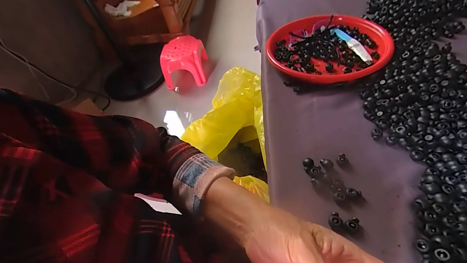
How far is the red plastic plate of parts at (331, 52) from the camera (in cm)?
49.6
